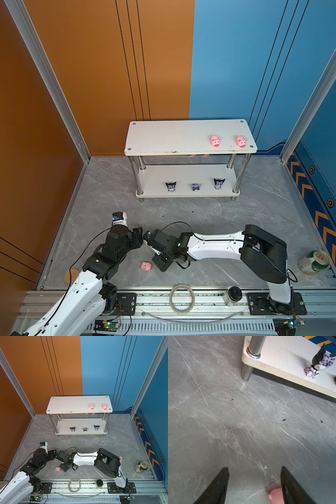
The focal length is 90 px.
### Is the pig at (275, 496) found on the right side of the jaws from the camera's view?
yep

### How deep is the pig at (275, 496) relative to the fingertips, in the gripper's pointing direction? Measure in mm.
20

